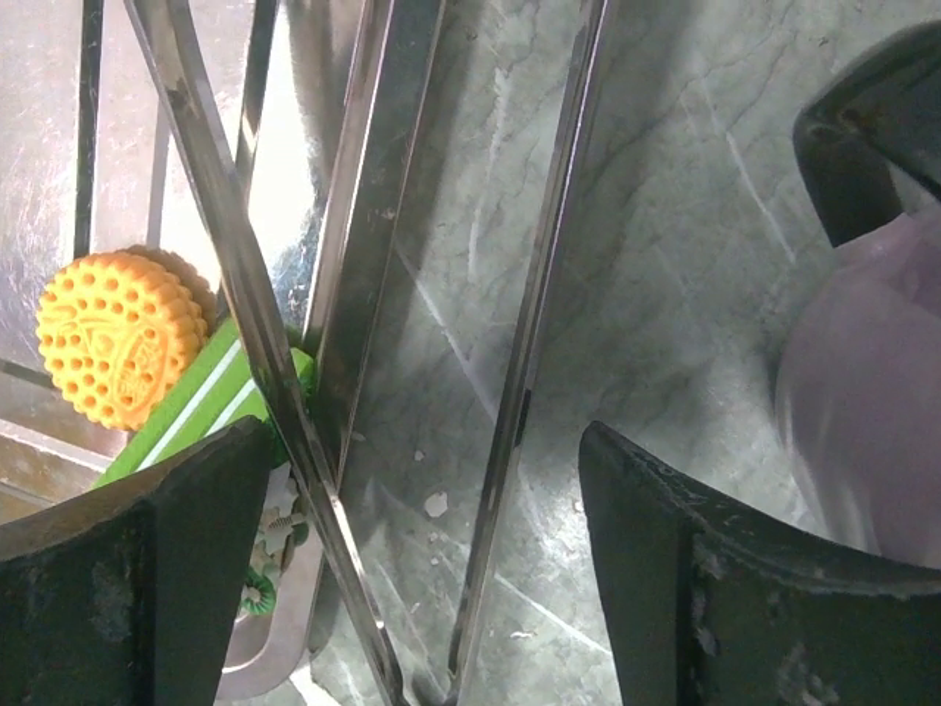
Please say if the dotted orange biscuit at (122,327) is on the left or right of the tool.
Left.
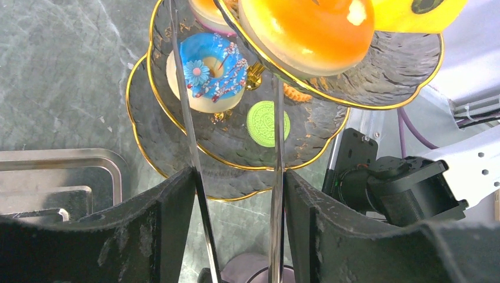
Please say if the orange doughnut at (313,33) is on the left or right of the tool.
Right.
